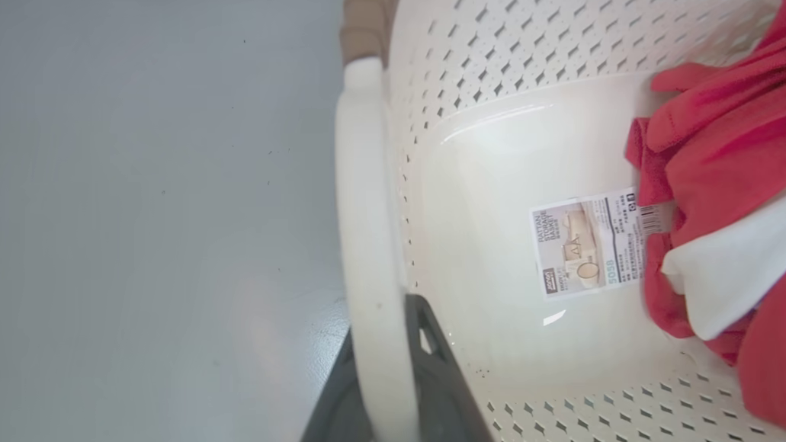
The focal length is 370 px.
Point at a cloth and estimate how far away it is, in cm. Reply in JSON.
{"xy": [763, 113], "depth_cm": 15.0}
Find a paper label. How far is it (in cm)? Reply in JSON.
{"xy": [590, 229], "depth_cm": 21.9}
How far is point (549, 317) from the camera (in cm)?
22.1
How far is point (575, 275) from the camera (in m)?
0.221
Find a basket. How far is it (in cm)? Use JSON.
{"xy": [485, 125], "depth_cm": 20.8}
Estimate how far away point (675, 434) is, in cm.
17.0
